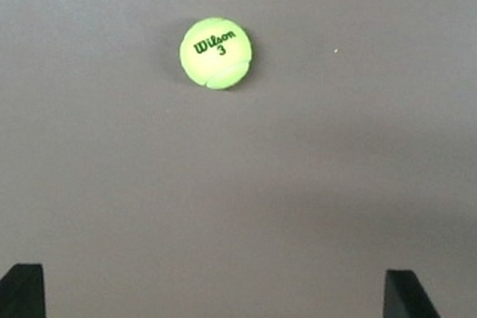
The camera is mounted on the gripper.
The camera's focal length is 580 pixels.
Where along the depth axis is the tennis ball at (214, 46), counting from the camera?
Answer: 53 cm
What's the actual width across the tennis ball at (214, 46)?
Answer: 7 cm
